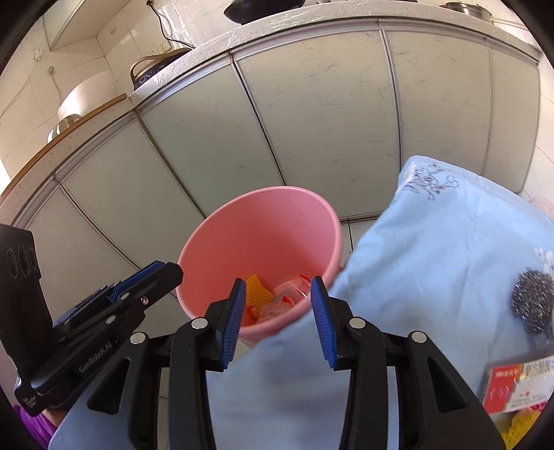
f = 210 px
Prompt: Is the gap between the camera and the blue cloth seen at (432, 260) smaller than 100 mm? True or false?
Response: False

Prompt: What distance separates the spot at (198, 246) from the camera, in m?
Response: About 0.309 m

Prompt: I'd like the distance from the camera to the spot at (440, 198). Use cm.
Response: About 20.1 cm

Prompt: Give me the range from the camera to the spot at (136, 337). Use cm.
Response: About 6.3 cm

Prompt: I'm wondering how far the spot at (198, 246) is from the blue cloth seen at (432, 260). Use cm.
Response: About 30.8 cm

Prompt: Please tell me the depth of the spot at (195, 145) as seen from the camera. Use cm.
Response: About 62.5 cm

